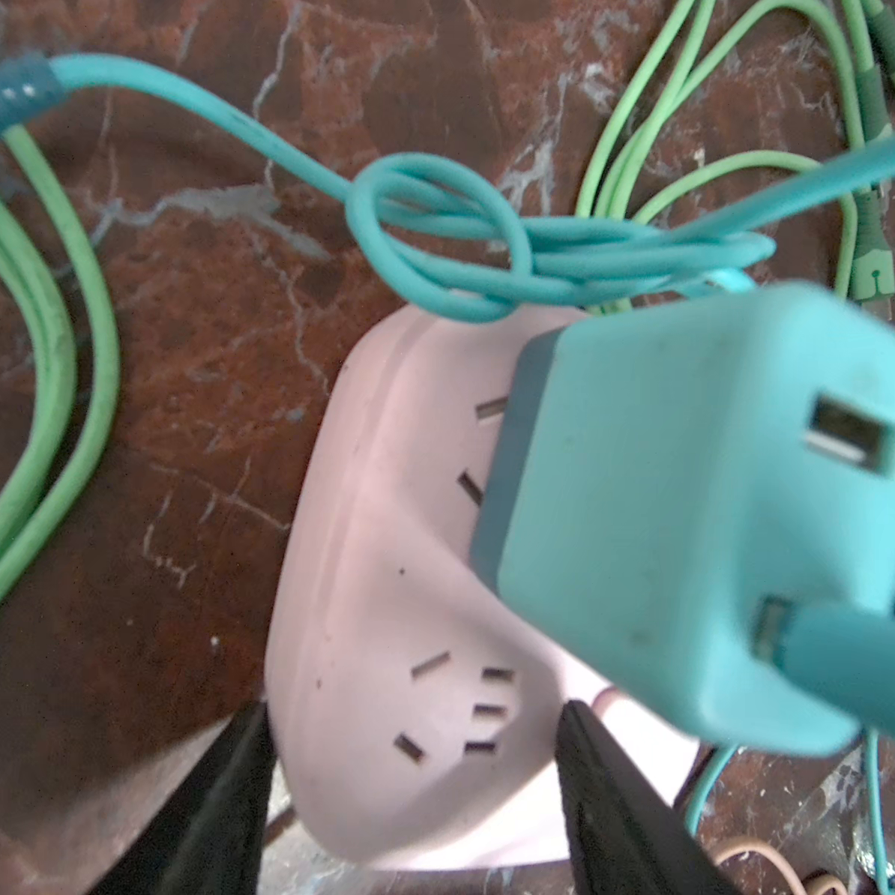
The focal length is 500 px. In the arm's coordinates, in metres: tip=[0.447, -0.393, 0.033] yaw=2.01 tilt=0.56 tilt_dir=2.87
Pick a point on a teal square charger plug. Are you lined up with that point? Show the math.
Teal square charger plug: at (716, 435)
Going straight down, the gripper lands at: (409, 735)
Offset right in the picture ≈ 0.008 m
Offset up in the picture ≈ 0.054 m
Picture right, in the arm's axes = (cos(yaw), sin(yaw)) = (cos(2.01), sin(2.01)) = (-0.425, 0.905)
Picture up, in the arm's axes = (-sin(yaw), cos(yaw)) = (-0.905, -0.425)
Move = offset right · picture right + offset up · picture up = 0.008 · (-0.425, 0.905) + 0.054 · (-0.905, -0.425) = (-0.052, -0.016) m
Goal = tip + move = (0.447, -0.393) + (-0.052, -0.016) = (0.395, -0.409) m
Distance to move = √((-0.052)² + (-0.016)²) = 0.054 m
Lined up (within 0.02 m)? 0.054 ≥ 0.02, so no
